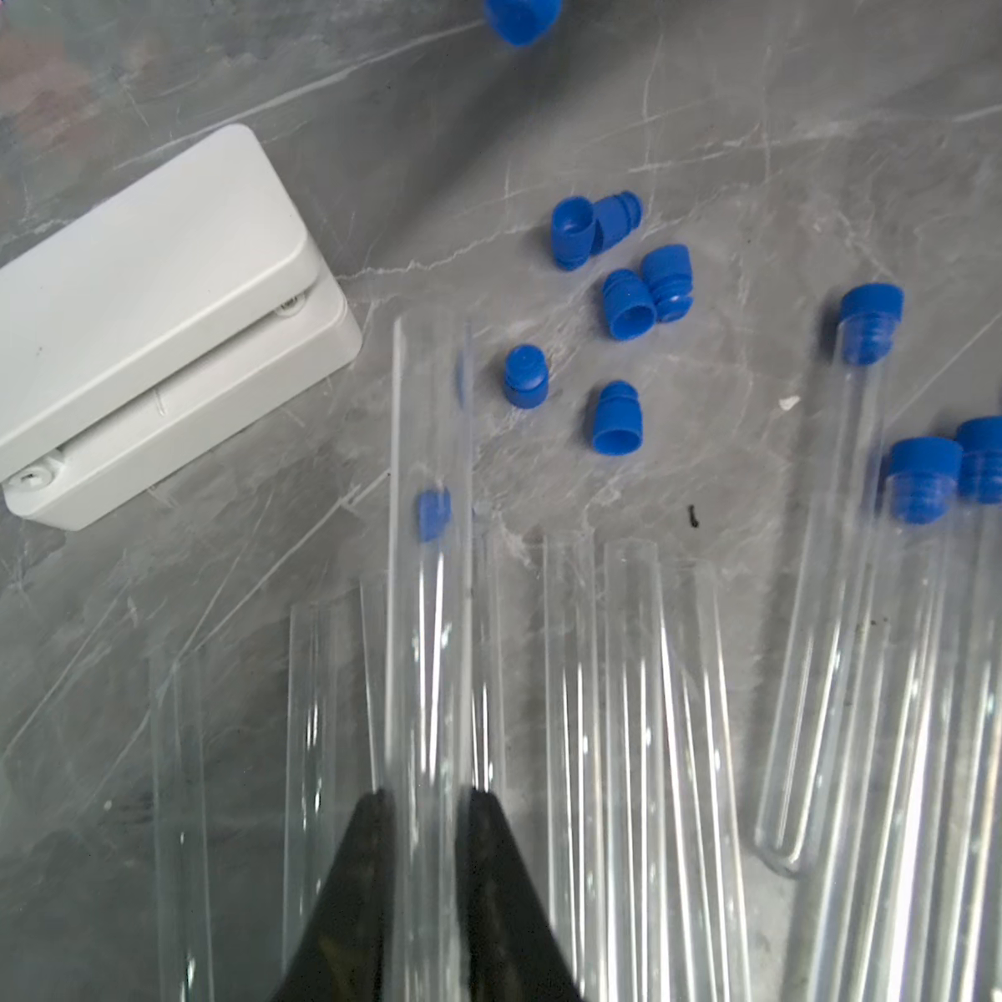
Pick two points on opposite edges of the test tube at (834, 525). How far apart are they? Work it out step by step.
True size: about 16.0 cm
Endpoints: (786, 872), (868, 285)
Size in pixels = sqrt((868 - 786)^2 + (872 - 285)^2) = 593 px
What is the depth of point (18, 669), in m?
0.210
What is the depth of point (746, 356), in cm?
18.7
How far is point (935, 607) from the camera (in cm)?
15.6
